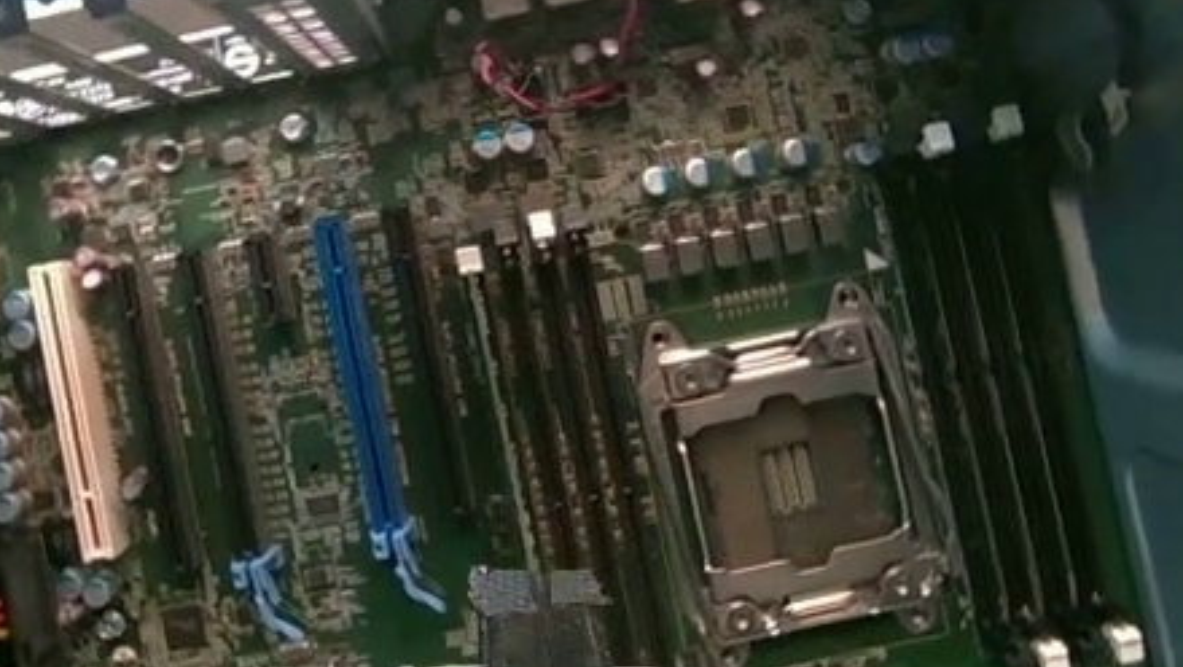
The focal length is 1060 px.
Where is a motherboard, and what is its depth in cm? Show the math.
Pixel: (361, 359)
Edges: (51, 559), (1074, 340)
Apparent span = √((1074 − 51)² + (559 − 340)²) = 1046 px
Physical span ≈ 30.9 cm
Distance = focal length × physical span / apparent span = 1060 × 30.9 / 1046 = 31.3 cm
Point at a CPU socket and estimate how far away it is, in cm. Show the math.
Pixel: (802, 498)
Edges: (766, 337), (825, 622)
Apparent span = √((825 − 766)² + (622 − 337)²) = 291 px
Physical span ≈ 8.3 cm
Distance = focal length × physical span / apparent span = 1060 × 8.3 / 291 = 30.2 cm
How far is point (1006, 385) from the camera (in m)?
0.307
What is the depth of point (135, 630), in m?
0.313
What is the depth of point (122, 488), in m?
0.306
